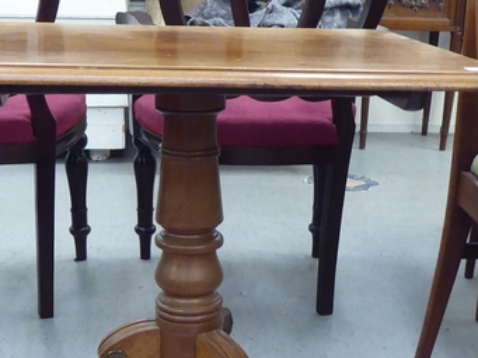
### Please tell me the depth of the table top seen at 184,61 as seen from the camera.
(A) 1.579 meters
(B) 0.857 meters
(A)

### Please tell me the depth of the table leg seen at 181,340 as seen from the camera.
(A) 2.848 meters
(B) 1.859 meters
(B)

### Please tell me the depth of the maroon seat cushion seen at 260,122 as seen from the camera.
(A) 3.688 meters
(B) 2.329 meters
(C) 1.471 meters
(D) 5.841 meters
(B)

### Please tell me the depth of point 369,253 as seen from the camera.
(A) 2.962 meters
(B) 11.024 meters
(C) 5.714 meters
(A)

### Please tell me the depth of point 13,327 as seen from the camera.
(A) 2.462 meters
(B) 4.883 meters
(A)

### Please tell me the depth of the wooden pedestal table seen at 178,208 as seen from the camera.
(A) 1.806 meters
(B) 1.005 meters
(A)

